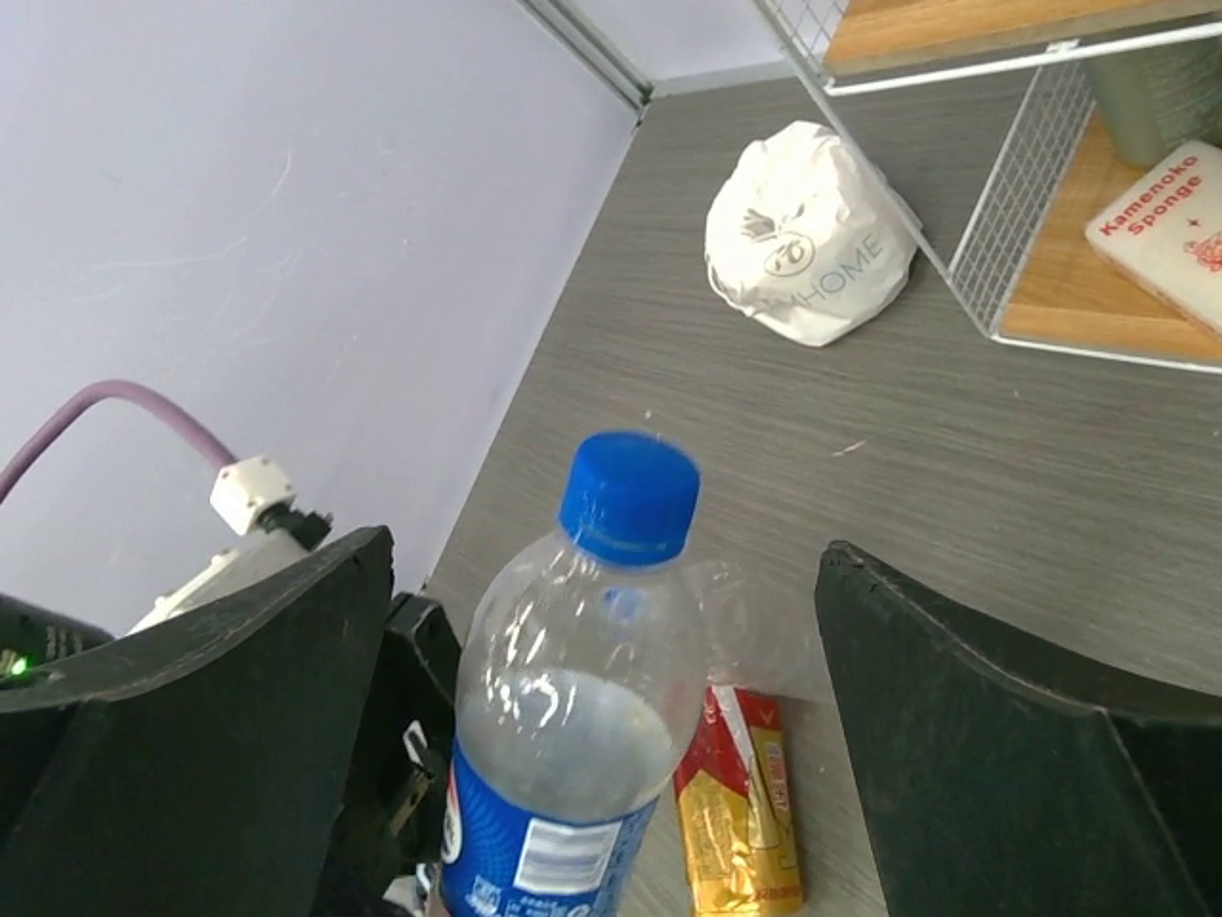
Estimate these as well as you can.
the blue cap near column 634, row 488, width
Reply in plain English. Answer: A gripper closing on the blue cap near column 634, row 488 needs an opening of about 2.8 centimetres.
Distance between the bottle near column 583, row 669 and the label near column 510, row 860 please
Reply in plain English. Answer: The estimated distance from the label near column 510, row 860 to the bottle near column 583, row 669 is 7.0 centimetres.
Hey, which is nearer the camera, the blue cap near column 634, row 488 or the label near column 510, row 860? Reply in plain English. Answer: Between the blue cap near column 634, row 488 and the label near column 510, row 860, the lens is nearest to the blue cap.
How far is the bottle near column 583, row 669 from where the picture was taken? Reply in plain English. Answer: The bottle near column 583, row 669 has a depth from the camera of 17.8 centimetres.
